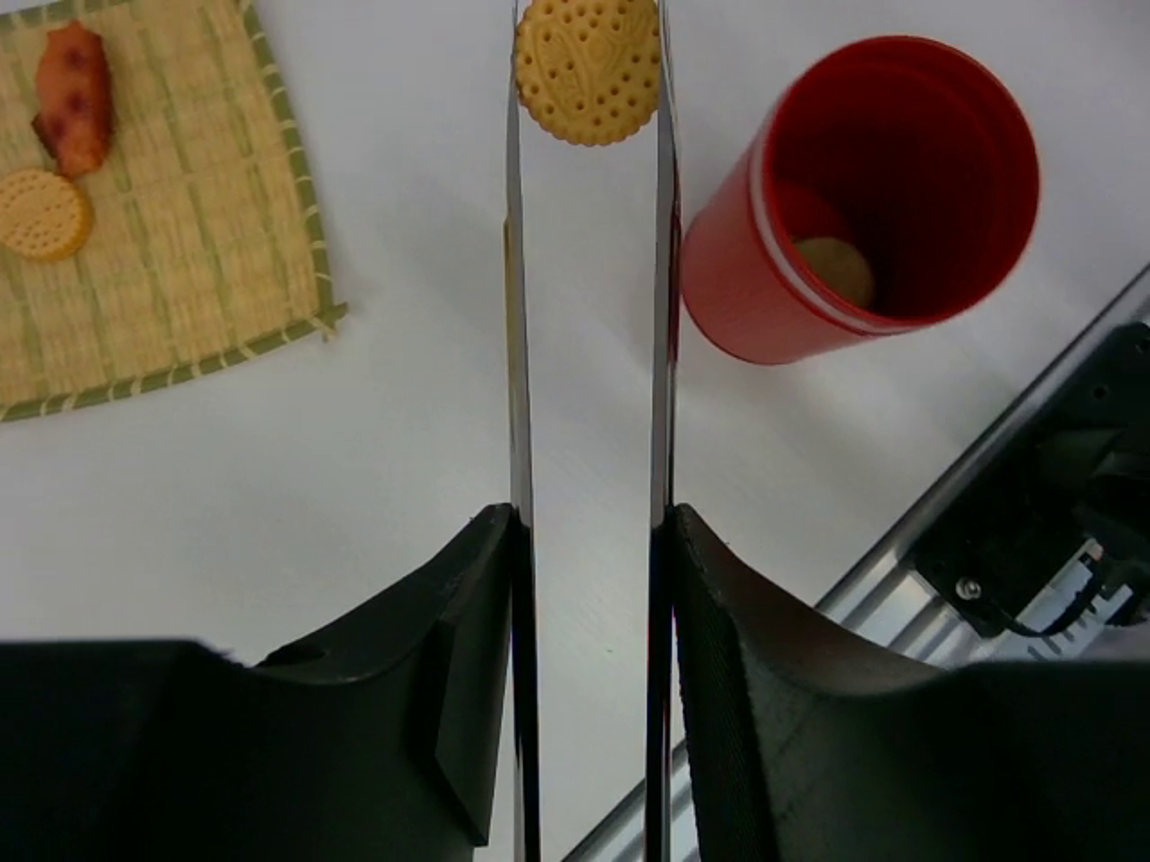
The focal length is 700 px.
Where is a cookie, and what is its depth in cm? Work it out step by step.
Pixel: (832, 259)
Edge pixels: (816, 237), (871, 303)
Size in pixels = sqrt((871 - 816)**2 + (303 - 237)**2) = 86 px
True size ~ 4.5 cm
Distance = focal length * true size / size in pixels = 700 * 4.5 / 86 = 36.6 cm
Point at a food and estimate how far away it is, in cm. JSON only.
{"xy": [74, 79], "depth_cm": 35.4}
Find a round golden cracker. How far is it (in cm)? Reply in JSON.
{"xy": [588, 54], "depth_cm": 16.7}
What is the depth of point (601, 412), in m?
0.397
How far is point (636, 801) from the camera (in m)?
0.398
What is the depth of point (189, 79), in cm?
37.6
